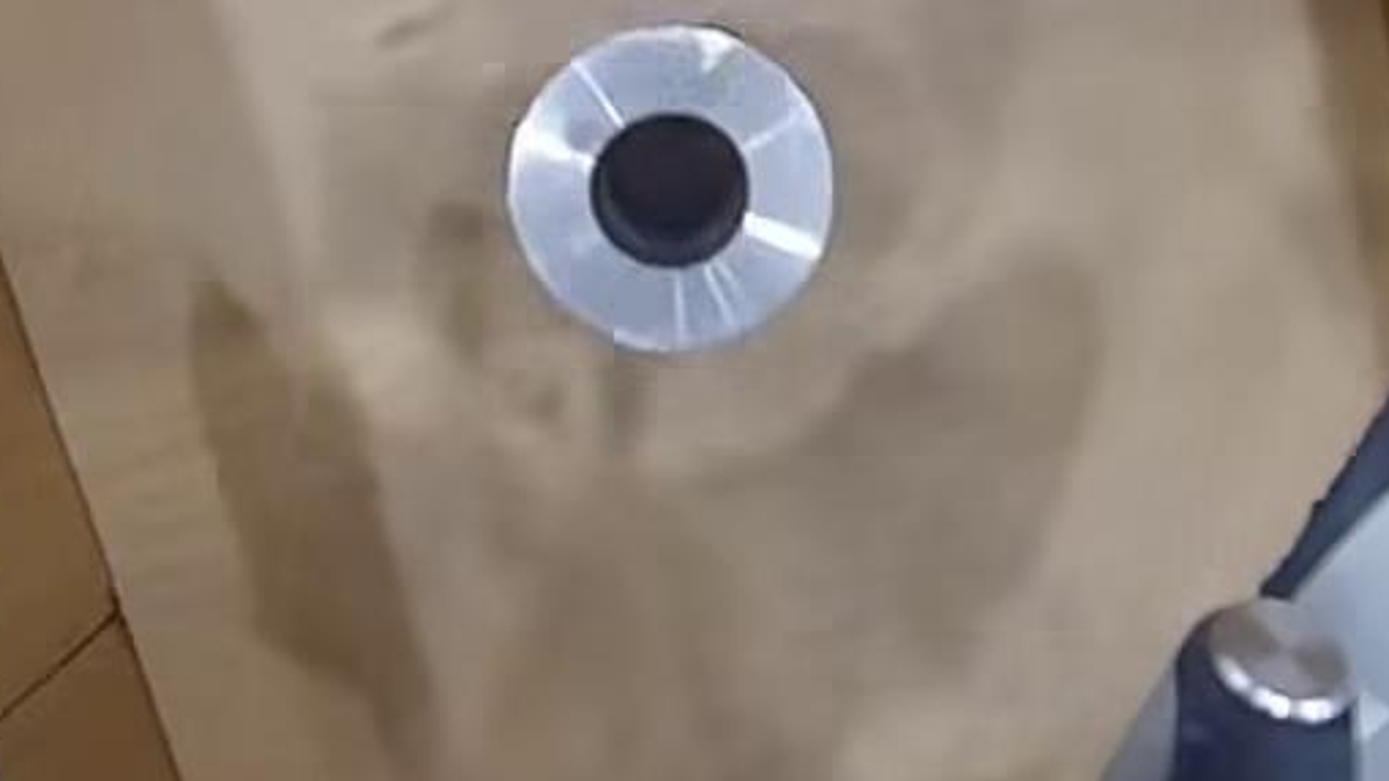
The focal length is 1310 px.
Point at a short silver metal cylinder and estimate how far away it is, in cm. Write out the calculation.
Location: (675, 178)
Edges: (558, 302), (788, 72)
Span in the image = √((788 - 558)² + (302 - 72)²) = 325 px
True span ≈ 3.8 cm
Depth = focal length · true span / span in the image = 1310 · 3.8 / 325 = 15.3 cm
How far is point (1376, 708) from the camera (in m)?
0.081
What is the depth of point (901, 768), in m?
0.212
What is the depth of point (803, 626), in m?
0.210
